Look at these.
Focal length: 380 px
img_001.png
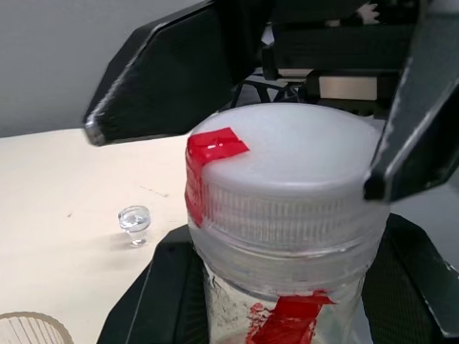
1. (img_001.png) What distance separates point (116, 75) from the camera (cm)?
7.7 centimetres
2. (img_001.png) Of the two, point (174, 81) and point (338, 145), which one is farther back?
Point (174, 81)
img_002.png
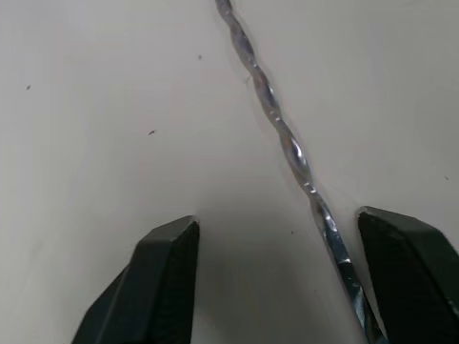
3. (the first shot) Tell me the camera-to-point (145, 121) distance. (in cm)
8.1 centimetres
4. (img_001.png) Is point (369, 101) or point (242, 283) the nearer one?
Point (242, 283)
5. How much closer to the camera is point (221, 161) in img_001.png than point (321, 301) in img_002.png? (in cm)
3.7 centimetres
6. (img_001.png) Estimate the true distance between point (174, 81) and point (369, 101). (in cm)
5.5 centimetres
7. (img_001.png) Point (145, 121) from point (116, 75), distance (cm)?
1.1 centimetres
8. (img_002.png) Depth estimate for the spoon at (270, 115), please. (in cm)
11.8 centimetres
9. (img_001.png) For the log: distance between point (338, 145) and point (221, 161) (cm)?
2.1 centimetres
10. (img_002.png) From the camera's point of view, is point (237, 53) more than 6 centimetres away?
Yes
